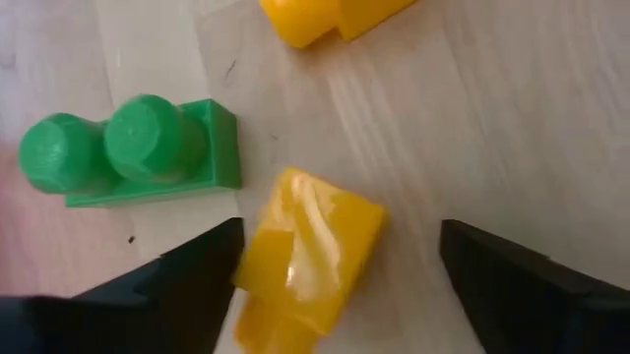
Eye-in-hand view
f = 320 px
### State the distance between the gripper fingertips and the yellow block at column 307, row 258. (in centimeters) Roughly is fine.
About 3 cm from the yellow block at column 307, row 258.

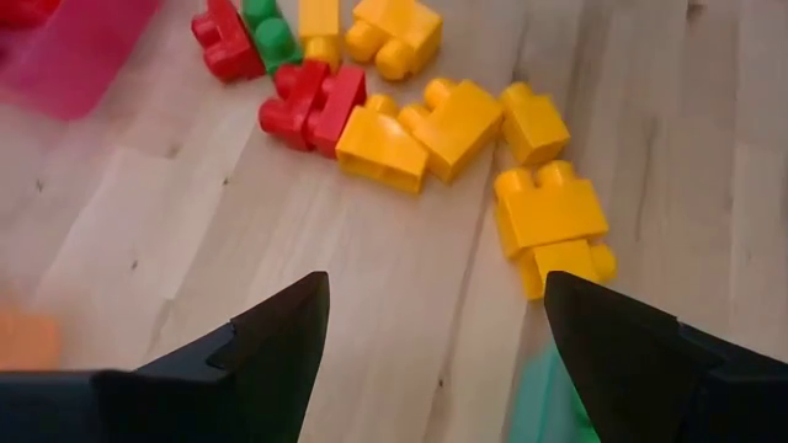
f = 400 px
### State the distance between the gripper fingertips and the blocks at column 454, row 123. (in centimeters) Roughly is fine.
About 20 cm from the blocks at column 454, row 123.

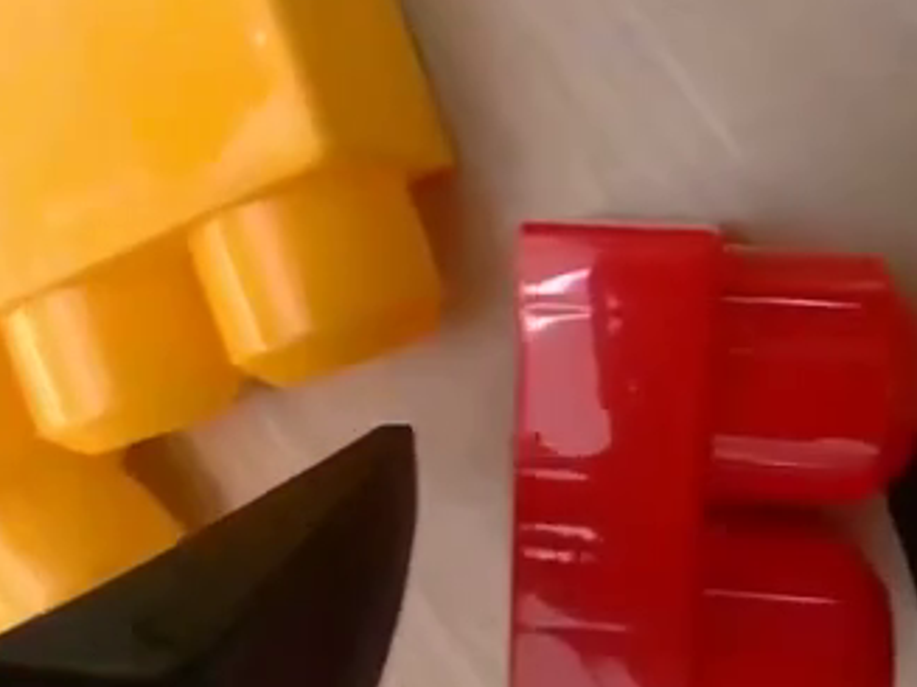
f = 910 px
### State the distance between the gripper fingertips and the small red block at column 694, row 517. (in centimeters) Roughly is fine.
About 2 cm from the small red block at column 694, row 517.

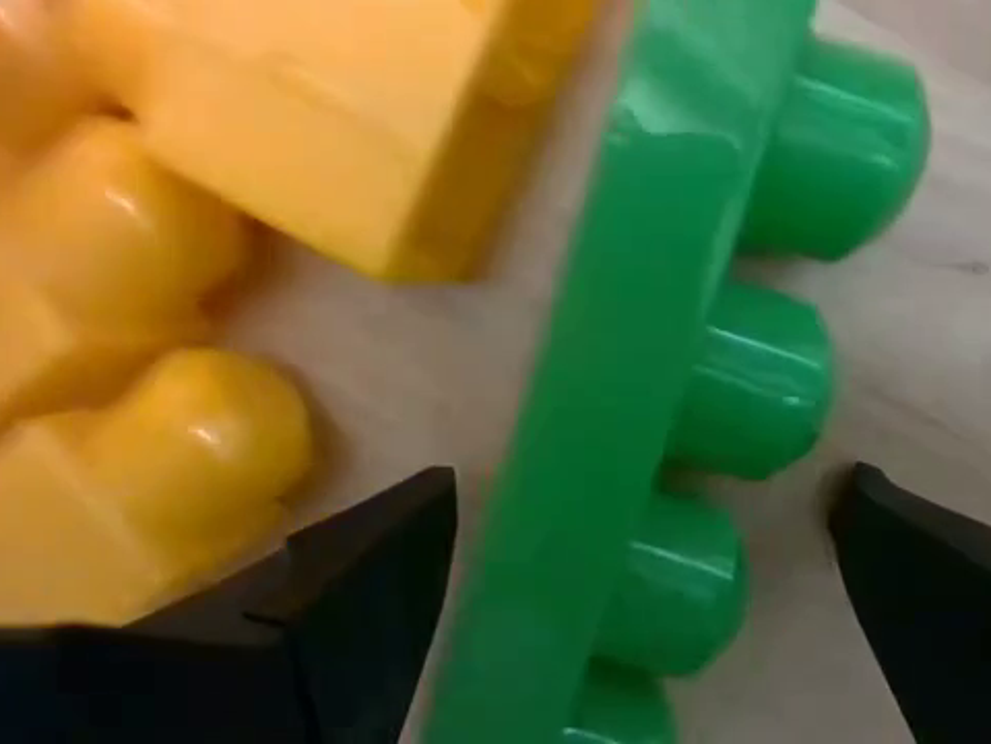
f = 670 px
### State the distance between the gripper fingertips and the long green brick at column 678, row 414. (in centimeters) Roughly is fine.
About 3 cm from the long green brick at column 678, row 414.

